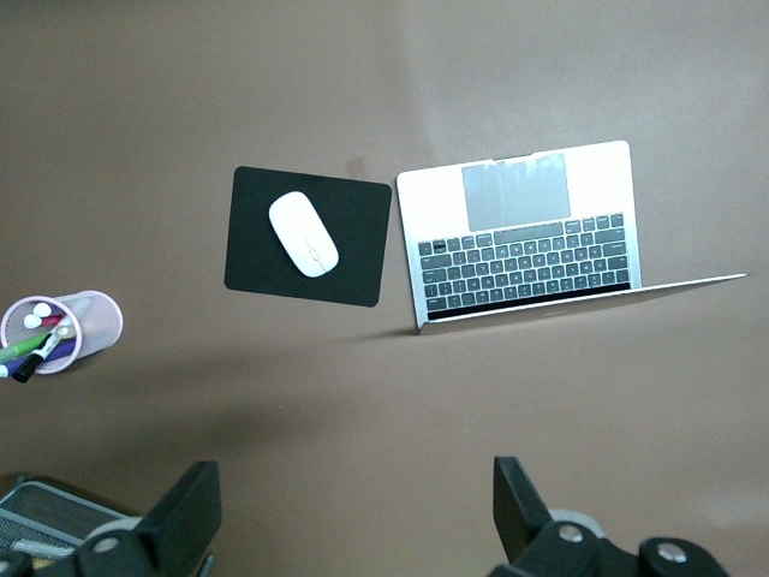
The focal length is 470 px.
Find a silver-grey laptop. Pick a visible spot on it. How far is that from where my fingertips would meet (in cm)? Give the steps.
Where the fingertips would meet: at (359, 469), depth ≈ 16.4 cm
Silver-grey laptop: at (513, 237), depth ≈ 60.8 cm
Forward = object depth - fingertip depth = 60.8 - 16.4 = 44.4 cm
Right of the fingertips ≈ 17.4 cm
Down from the fingertips ≈ -13.6 cm
Straight-line distance = √(forward² + right² + down²) = √(44.4² + 17.4² + (-13.6)²) = 49.6 cm
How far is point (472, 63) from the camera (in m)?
0.590
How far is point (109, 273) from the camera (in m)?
0.617
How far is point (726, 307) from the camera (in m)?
0.624
